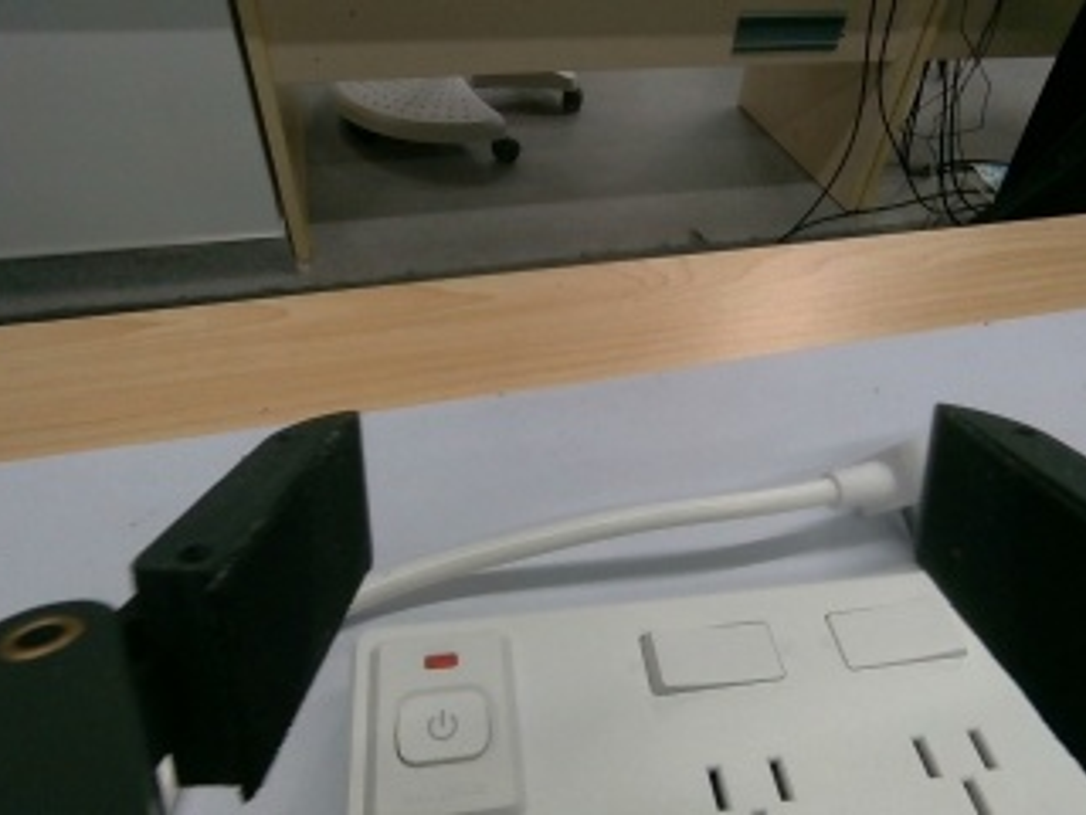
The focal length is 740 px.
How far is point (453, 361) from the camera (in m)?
0.295
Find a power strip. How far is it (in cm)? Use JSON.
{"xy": [802, 701], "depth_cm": 15.6}
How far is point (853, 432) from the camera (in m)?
0.250
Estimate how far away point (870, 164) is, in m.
1.573
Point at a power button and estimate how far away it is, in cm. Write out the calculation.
Position in the image: (442, 721)
Opposite edges: (398, 728), (490, 728)
Apparent span = 490 - 398 = 92 px
Actual span ≈ 1.8 cm
Depth = focal length * actual span / apparent span = 740 * 1.8 / 92 = 14.5 cm
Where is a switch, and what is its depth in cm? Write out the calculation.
Position in the image: (717, 653)
Opposite edges: (645, 665), (776, 649)
Apparent span = sqrt((776 - 645)^2 + (665 - 649)^2) = 132 px
Actual span ≈ 3.0 cm
Depth = focal length * actual span / apparent span = 740 * 3.0 / 132 = 16.8 cm
